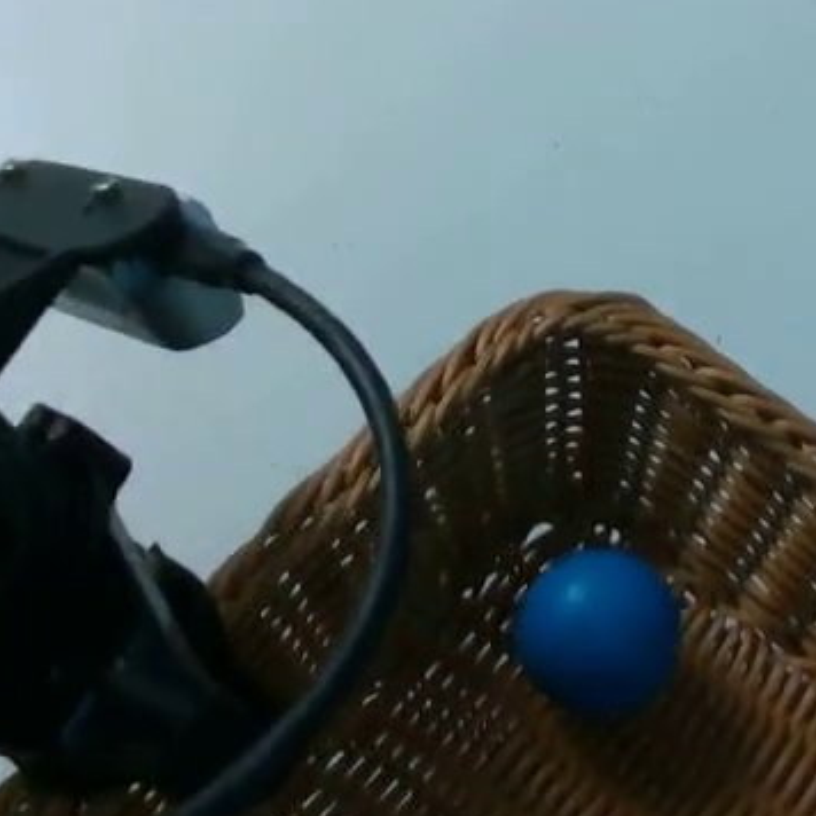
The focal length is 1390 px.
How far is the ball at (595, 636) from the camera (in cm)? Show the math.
Physical size ≈ 4.9 cm
Edges: (545, 693), (654, 572)
Size in the image = √((654 - 545)² + (693 - 572)²) = 163 px
Distance = focal length × physical size / size in the image = 1390 × 4.9 / 163 = 41.8 cm
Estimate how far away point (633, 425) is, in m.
0.431
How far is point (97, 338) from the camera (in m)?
0.487
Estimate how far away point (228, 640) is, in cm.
35.2
